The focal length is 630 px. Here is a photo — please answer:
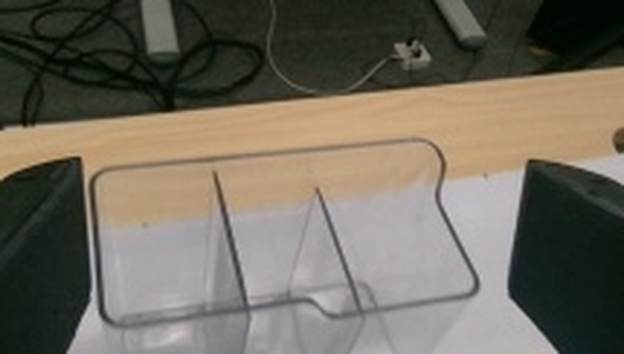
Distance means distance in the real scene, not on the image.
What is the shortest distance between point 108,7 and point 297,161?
1.343 m

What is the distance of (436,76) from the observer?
1.445 m

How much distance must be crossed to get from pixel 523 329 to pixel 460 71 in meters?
1.222

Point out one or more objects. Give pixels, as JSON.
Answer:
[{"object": "clear box", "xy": [285, 282]}]

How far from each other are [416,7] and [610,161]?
128.4 cm

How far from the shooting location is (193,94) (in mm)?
1289

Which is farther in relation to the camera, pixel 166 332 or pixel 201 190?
pixel 201 190

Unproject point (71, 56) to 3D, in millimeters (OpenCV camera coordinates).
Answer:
(-512, -256, 1305)

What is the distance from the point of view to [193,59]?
1.359 meters

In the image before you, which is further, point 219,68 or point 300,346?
point 219,68

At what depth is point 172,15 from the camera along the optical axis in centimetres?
142.3

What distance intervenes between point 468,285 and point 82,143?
9.96 inches

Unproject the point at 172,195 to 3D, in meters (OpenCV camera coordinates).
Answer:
(-0.053, 0.007, 0.233)

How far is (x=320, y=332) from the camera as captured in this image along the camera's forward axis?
0.689ft

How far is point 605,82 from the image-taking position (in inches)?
19.59

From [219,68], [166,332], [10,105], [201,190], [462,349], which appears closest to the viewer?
[166,332]

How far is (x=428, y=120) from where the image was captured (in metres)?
0.437

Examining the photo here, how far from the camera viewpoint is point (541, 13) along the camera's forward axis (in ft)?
4.726
